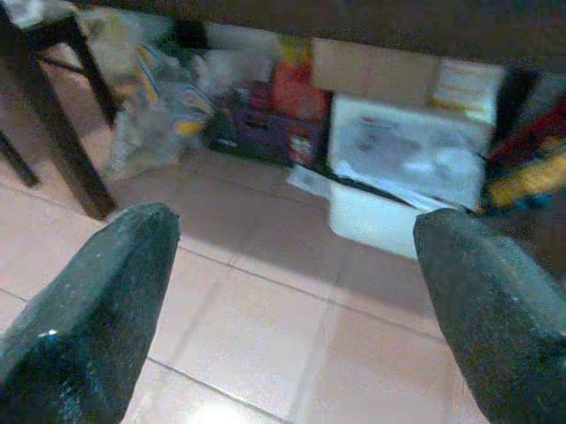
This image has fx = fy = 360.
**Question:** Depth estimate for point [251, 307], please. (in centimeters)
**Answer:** 84.3 centimeters

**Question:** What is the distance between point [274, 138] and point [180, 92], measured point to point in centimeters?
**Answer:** 30.3 centimeters

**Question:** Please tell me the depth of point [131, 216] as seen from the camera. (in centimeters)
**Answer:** 8.4 centimeters

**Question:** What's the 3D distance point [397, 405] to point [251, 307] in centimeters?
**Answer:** 36.3 centimeters

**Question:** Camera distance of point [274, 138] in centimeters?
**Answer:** 110.9 centimeters

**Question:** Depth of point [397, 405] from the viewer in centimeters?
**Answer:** 70.1 centimeters

